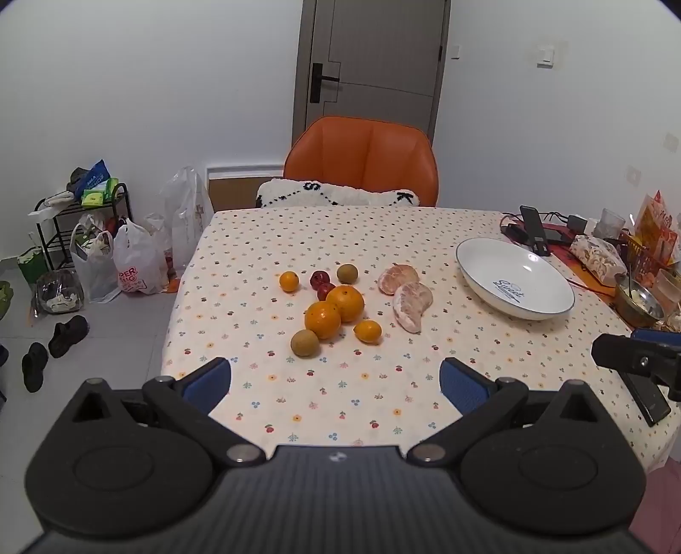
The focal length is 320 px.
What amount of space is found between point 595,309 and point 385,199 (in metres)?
0.636

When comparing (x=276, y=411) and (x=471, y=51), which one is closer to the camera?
(x=276, y=411)

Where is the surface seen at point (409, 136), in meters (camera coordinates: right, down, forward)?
(0.226, -0.465, 0.899)

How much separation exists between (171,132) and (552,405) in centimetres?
190.2

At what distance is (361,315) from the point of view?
14.18 inches

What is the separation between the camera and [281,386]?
28.0 cm

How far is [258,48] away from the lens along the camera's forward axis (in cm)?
130.2

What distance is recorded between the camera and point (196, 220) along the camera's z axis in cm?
150.5

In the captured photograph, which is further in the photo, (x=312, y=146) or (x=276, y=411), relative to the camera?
(x=312, y=146)

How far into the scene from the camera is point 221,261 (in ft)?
1.459

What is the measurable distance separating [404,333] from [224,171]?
1.638 metres

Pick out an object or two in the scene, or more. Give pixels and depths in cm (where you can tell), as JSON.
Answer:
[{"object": "floral tablecloth", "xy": [298, 405], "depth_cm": 26.6}, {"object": "orange chair", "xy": [361, 160], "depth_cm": 95.9}, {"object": "empty white plate", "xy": [515, 279], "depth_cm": 46.6}, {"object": "metal bowl", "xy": [638, 298]}]

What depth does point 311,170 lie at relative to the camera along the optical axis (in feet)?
3.084

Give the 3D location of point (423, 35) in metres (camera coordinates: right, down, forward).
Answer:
(0.520, -1.495, 1.411)

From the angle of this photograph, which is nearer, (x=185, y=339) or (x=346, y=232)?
(x=185, y=339)

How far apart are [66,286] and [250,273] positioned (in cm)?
158.0

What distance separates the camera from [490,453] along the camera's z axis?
0.055 metres

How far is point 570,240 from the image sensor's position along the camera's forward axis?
67.2cm
